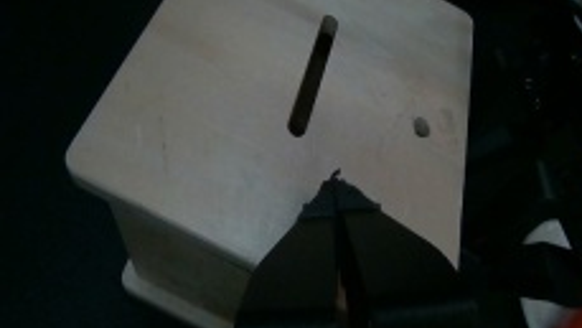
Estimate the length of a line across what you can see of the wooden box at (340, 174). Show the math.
True size ~ 14.4 cm
Opposite edges: (126, 62), (459, 237)
Size in the image = sqrt((459 - 126)**2 + (237 - 62)**2) = 376 px
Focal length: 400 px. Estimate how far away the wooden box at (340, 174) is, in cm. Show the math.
Depth = focal length * true size / size in the image = 400 * 14.4 / 376 = 15.3 cm
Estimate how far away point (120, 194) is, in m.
0.138
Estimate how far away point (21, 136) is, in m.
0.247
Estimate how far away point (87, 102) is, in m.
0.266
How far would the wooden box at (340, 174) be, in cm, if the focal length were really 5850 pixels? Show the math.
Depth = focal length * true size / size in the image = 5850 * 14.4 / 376 = 224.0 cm
